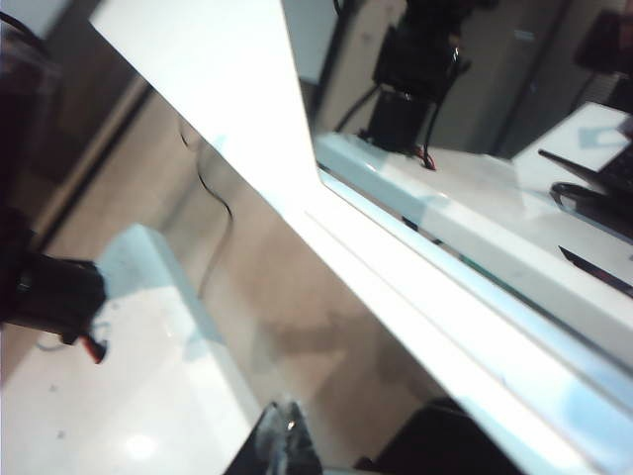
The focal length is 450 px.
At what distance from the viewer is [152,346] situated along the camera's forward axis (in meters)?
0.331

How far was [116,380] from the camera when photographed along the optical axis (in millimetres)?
341

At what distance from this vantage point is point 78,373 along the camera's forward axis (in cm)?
37.9

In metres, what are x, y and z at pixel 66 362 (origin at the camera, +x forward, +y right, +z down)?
(0.399, -0.225, 0.112)

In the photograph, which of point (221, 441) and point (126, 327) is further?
point (126, 327)

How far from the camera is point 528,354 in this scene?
6.61 inches

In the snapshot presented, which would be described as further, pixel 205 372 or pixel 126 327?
pixel 126 327

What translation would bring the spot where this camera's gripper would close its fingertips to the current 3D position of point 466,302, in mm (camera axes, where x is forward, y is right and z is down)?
(96, 70, -9)

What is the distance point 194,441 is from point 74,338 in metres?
0.184

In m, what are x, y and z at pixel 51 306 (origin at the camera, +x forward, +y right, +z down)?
(0.363, -0.217, 0.056)

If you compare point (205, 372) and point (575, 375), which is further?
point (205, 372)

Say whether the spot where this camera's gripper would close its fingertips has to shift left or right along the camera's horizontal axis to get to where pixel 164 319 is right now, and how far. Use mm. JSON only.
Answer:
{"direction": "left", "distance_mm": 109}

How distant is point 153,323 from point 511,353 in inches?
10.41

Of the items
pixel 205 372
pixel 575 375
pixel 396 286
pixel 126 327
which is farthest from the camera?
pixel 126 327

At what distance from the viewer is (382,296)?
219mm

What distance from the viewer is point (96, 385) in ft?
1.165

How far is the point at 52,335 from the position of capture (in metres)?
0.433

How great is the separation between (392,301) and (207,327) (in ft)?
0.542

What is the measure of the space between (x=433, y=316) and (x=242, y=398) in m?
0.134

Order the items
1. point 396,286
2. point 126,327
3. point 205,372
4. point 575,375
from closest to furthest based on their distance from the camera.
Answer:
point 575,375
point 396,286
point 205,372
point 126,327

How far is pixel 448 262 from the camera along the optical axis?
0.208 metres

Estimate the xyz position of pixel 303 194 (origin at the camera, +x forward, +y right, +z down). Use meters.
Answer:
(0.284, -0.012, -0.026)

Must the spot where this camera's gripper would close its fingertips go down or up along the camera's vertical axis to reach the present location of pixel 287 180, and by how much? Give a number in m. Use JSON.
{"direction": "up", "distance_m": 0.074}

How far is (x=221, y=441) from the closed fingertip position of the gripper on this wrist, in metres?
0.184

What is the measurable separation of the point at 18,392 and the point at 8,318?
0.142 metres

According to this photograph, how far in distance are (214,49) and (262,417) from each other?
421mm

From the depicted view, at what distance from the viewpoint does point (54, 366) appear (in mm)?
411
